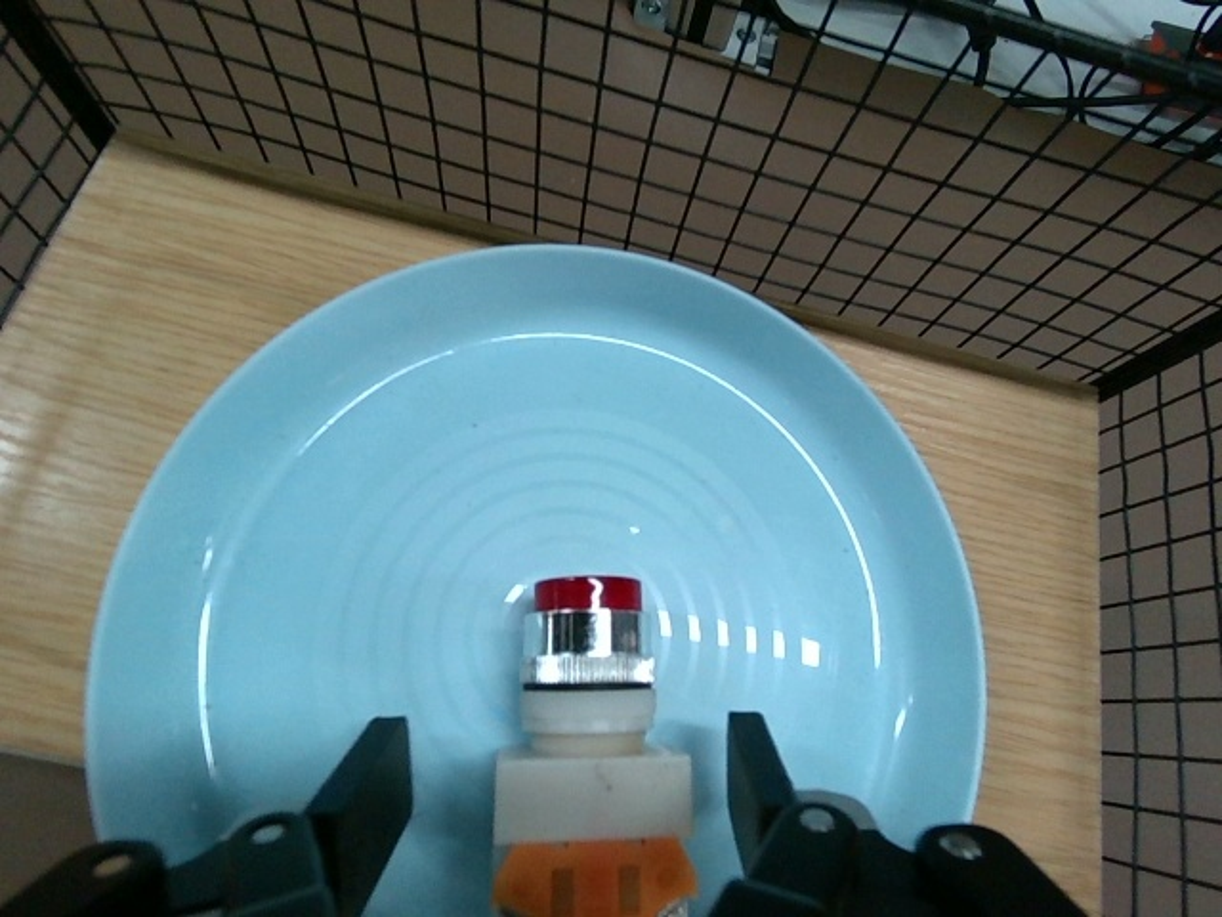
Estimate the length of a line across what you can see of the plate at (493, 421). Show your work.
Physical size ≈ 19.1 cm
Opposite edges: (108, 582), (969, 577)
Size in the image = √((969 − 108)² + (582 − 577)²) = 861 px
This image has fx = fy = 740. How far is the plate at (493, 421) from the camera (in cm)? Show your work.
Distance = focal length × physical size ÷ size in the image = 740 × 19.1 ÷ 861 = 16.4 cm
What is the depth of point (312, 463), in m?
0.172
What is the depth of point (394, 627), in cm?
16.6
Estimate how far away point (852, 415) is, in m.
0.191
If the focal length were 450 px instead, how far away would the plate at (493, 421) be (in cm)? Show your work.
Distance = focal length × physical size ÷ size in the image = 450 × 19.1 ÷ 861 = 10.0 cm
